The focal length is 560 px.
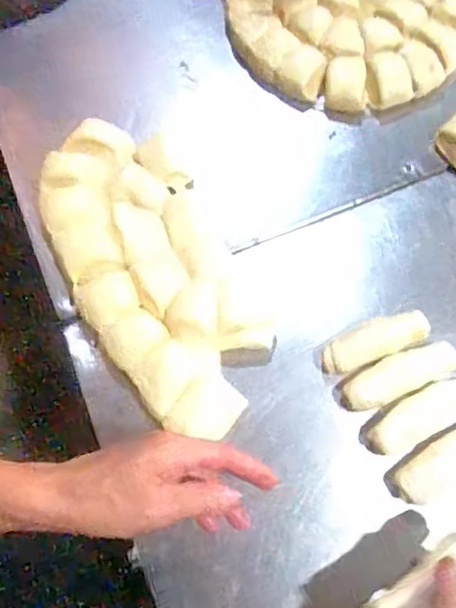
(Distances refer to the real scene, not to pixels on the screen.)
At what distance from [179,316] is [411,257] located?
24.6 cm

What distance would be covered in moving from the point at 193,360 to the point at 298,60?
378 mm

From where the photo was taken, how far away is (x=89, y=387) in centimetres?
53.5

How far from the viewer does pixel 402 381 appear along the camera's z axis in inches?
19.39

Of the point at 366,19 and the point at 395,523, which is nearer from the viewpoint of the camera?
the point at 395,523

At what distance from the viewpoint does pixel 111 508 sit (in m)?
0.354

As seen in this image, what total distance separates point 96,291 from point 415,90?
0.418m

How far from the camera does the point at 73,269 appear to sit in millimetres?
544

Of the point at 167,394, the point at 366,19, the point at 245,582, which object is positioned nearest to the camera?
the point at 245,582

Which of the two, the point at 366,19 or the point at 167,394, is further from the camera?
the point at 366,19

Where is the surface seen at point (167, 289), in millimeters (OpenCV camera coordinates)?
(-56, -13, 532)

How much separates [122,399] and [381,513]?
25.4cm

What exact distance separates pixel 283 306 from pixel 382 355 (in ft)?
0.355

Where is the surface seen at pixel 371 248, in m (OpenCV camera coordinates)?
(0.150, -0.058, 0.572)

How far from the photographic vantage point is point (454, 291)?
53.8 cm

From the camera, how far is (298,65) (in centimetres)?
64.7

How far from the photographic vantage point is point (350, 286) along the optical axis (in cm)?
55.4

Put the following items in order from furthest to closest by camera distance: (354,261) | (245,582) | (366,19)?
(366,19) → (354,261) → (245,582)

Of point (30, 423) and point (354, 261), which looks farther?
point (354, 261)

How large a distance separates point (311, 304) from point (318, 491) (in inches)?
7.01

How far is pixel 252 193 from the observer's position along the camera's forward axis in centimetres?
61.4

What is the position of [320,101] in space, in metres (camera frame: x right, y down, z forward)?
(0.109, -0.236, 0.645)

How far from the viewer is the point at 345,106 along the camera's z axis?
2.077 ft
